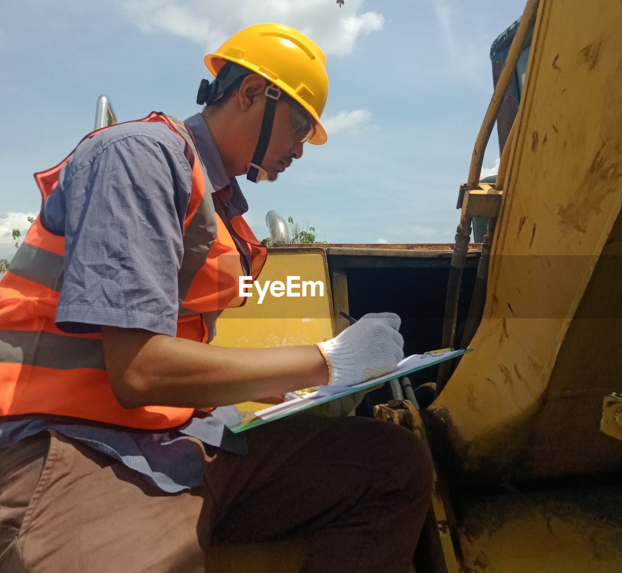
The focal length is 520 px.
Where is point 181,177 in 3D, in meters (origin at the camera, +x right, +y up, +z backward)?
(-0.24, 0.20, -0.97)

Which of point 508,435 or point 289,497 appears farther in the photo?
point 508,435

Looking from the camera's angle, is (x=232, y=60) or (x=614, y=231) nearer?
(x=614, y=231)

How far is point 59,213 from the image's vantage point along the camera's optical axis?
3.23ft

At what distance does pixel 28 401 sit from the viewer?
2.94ft

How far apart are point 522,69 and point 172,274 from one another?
2.80 meters

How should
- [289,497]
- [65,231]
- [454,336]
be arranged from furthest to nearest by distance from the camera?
[454,336]
[289,497]
[65,231]

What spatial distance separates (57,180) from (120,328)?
42cm

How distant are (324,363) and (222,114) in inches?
28.8

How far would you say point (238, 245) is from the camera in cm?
143

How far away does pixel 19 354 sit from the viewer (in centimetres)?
92

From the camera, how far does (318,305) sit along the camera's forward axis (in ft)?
7.36

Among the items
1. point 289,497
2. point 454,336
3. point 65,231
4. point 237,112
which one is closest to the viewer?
point 65,231

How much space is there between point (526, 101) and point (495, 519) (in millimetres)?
1107

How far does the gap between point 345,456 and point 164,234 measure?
1.99 ft

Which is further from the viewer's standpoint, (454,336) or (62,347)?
(454,336)

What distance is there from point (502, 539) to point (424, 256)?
1.38 metres

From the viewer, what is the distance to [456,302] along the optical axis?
6.83ft

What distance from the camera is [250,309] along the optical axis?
2197 millimetres

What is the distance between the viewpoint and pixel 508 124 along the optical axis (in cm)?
326

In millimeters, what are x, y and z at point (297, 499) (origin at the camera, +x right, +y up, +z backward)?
(-29, -454, -1110)

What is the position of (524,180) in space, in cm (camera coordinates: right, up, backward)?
(58, 29, -142)

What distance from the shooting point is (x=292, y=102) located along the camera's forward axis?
1441 mm
